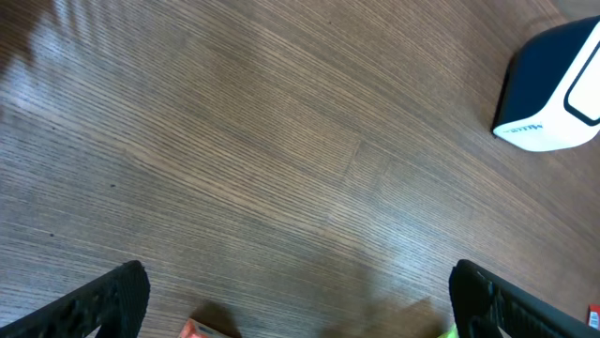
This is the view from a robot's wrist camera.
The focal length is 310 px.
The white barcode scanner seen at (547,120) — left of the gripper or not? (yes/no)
No.
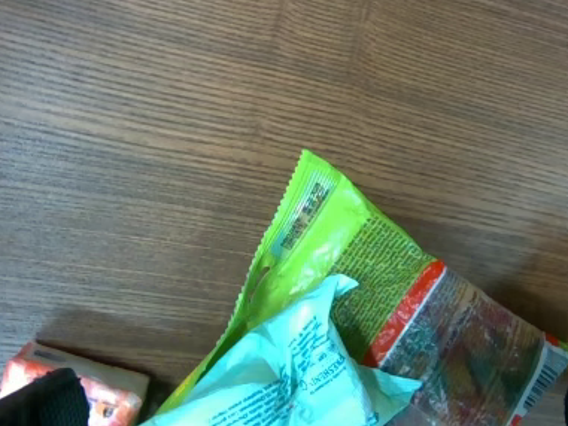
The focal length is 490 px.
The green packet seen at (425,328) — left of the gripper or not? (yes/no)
No.
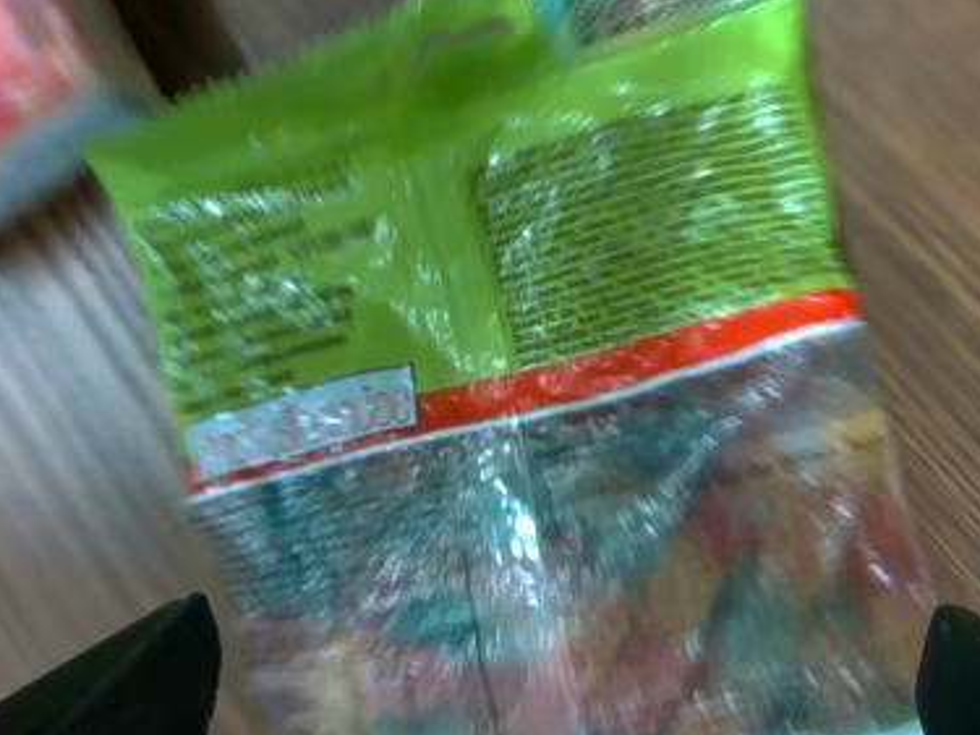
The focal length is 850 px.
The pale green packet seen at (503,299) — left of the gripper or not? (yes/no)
Yes.
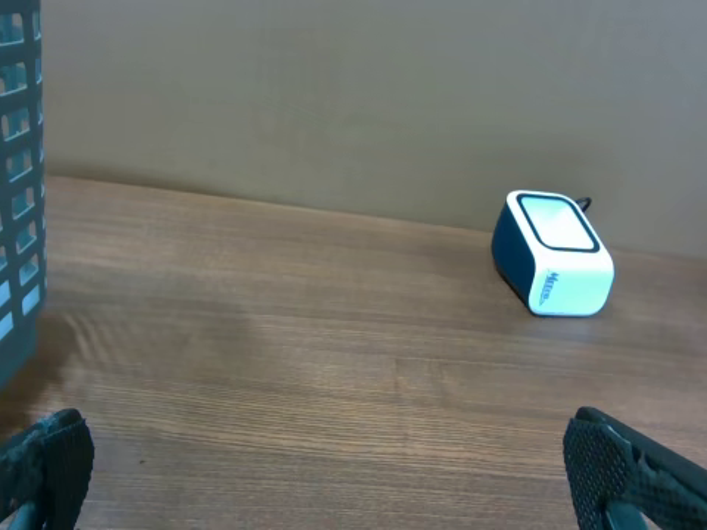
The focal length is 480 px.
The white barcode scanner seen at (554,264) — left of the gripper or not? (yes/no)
No.
